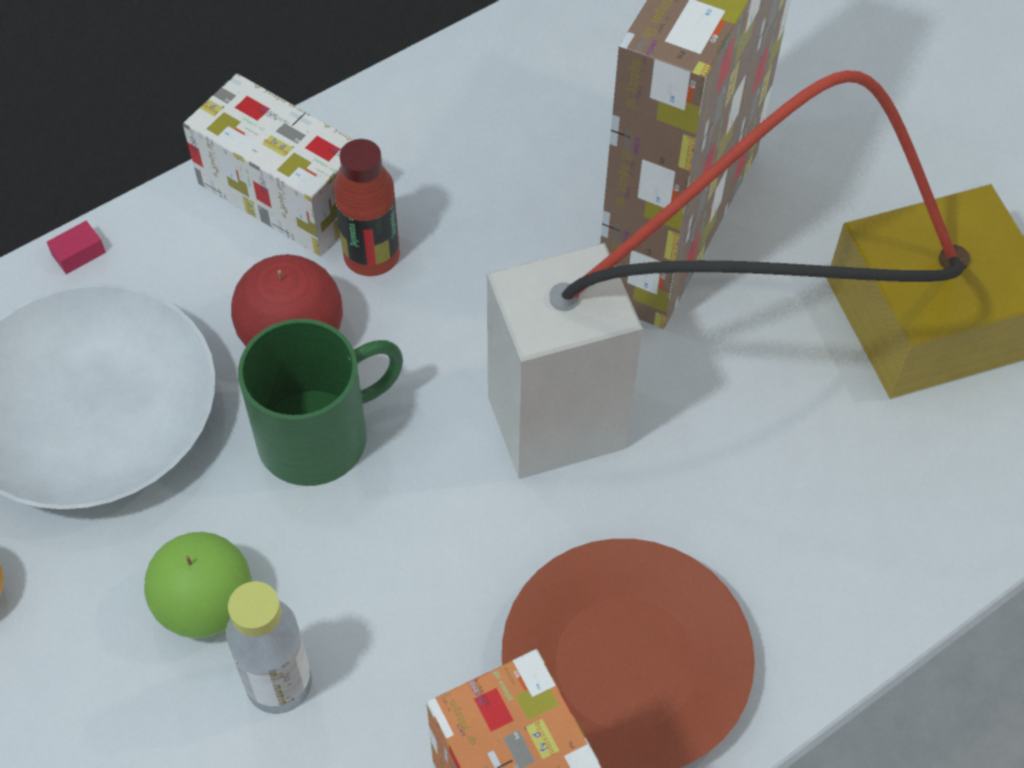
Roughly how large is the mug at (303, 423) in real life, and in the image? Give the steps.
True span ≈ 11.8 cm
Opposite edges: (287, 482), (331, 326)
Apparent span = sqrt((331 - 287)^2 + (482 - 326)^2) = 162 px
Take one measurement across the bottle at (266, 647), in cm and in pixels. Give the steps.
True span ≈ 4.2 cm
Opposite edges: (233, 658), (300, 636)
Apparent span = sqrt((300 - 233)^2 + (658 - 636)^2) = 71 px
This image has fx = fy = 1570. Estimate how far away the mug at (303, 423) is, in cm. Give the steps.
Depth = focal length * true span / apparent span = 1570 * 11.8 / 162 = 114.4 cm
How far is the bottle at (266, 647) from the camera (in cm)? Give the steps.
Depth = focal length * true span / apparent span = 1570 * 4.2 / 71 = 92.9 cm
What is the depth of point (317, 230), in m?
1.19
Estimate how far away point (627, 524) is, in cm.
110.0
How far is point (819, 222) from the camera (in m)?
1.24
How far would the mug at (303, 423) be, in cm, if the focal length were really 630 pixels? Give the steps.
Depth = focal length * true span / apparent span = 630 * 11.8 / 162 = 45.9 cm
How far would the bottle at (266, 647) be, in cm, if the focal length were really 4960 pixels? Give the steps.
Depth = focal length * true span / apparent span = 4960 * 4.2 / 71 = 293.4 cm
